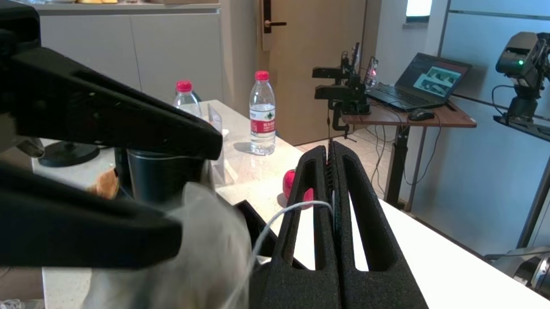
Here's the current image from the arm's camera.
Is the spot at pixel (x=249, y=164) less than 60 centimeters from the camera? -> No
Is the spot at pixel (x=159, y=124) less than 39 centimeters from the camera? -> Yes
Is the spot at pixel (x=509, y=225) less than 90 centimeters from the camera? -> No
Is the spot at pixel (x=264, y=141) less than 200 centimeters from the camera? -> Yes
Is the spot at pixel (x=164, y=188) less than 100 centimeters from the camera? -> Yes
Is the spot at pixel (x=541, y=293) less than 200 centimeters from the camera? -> Yes
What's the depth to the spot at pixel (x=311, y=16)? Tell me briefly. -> Roughly 285.5 centimeters from the viewpoint.
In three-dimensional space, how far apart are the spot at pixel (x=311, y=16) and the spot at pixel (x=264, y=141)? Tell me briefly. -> Somewhere around 220.1 centimeters.
